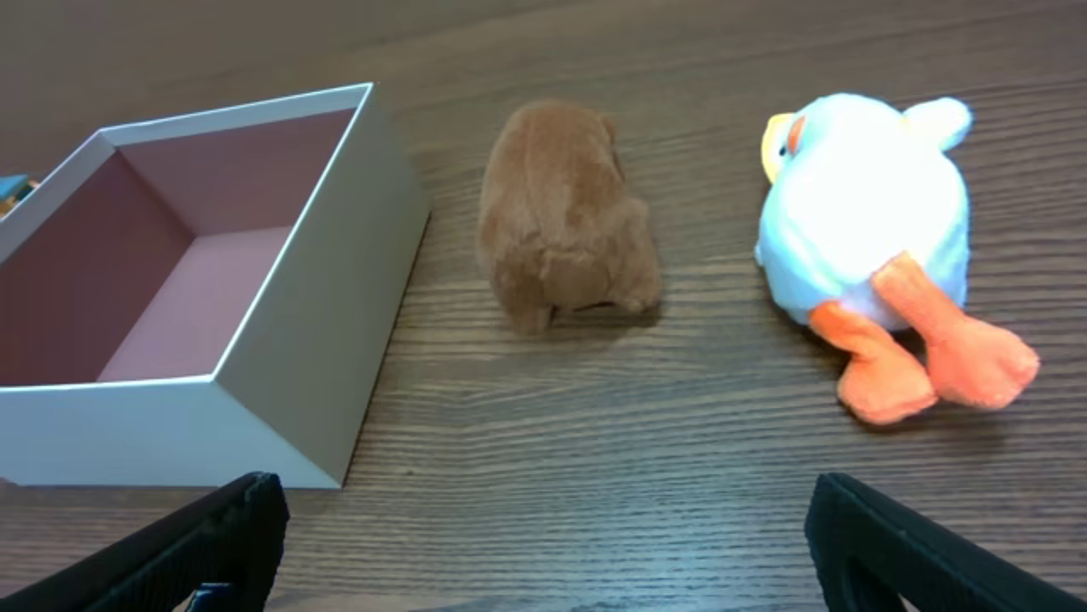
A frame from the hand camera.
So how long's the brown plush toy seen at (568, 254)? 9.9 centimeters
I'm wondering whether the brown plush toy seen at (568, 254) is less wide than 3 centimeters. No
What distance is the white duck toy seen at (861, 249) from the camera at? 20.8 centimeters
